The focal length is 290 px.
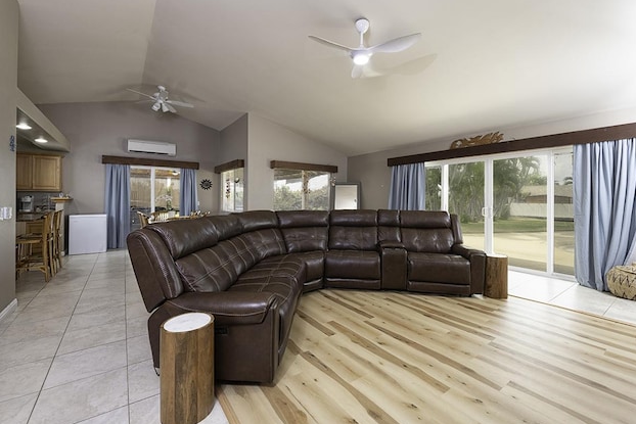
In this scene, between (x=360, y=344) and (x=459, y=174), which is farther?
(x=459, y=174)

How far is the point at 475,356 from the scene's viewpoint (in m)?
2.08

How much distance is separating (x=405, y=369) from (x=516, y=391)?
25.2 inches

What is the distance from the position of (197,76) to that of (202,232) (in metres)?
3.74

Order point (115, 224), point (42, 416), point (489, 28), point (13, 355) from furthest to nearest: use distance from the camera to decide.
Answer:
1. point (115, 224)
2. point (489, 28)
3. point (13, 355)
4. point (42, 416)

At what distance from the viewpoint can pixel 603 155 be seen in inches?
144

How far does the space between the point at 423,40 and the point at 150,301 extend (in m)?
3.50

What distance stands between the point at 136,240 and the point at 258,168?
4.61 metres

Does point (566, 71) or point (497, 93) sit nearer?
point (566, 71)

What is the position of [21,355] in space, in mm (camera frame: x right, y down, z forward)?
(-2111, 1021, 2039)

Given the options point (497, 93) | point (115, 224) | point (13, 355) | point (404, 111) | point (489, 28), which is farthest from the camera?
point (115, 224)

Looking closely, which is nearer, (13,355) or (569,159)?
(13,355)

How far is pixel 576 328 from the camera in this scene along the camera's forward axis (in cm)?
255

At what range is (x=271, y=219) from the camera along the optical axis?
3.98m

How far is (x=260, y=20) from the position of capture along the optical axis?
128 inches

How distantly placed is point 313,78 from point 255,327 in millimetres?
3753

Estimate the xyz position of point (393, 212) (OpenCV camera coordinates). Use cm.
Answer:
(112, 0, 425)

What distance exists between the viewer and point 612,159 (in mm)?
3612

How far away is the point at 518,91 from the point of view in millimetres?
3631

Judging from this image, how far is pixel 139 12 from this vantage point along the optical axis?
348 centimetres

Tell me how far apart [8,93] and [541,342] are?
17.0 feet

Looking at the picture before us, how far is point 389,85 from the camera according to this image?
13.4ft

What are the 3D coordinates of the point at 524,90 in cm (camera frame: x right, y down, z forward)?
(260, -153, 359)
